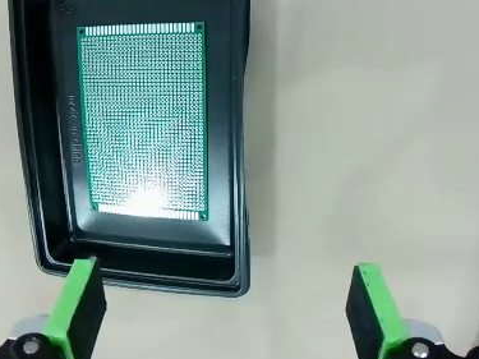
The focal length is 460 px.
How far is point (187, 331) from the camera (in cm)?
30.7
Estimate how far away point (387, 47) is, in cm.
23.4
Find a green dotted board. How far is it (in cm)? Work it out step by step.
Position in the image: (141, 69)
Edge pixels: (140, 25), (147, 215)
Span in pixels = √((147 - 140)² + (215 - 25)²) = 190 px
Actual span ≈ 11.8 cm
Distance from the camera = focal length × actual span / span in pixels = 460 × 11.8 / 190 = 28.6 cm
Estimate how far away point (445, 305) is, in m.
0.263
